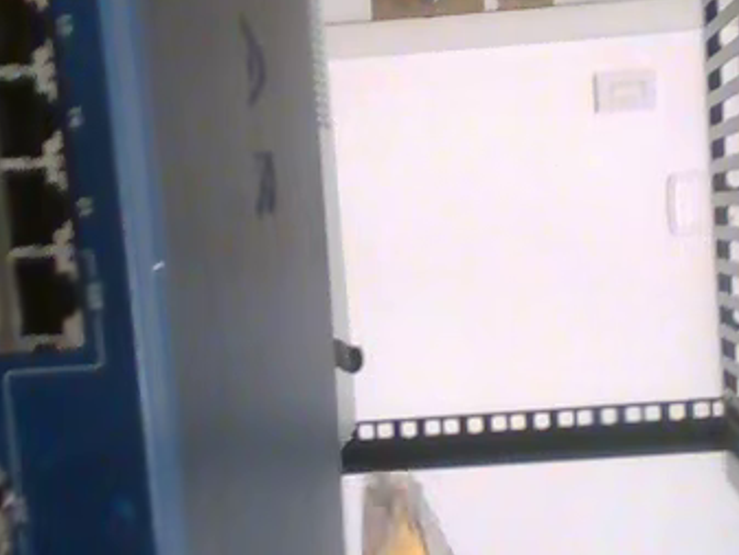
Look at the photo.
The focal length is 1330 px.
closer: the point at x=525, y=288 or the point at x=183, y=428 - The point at x=183, y=428
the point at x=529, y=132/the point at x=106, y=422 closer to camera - The point at x=106, y=422
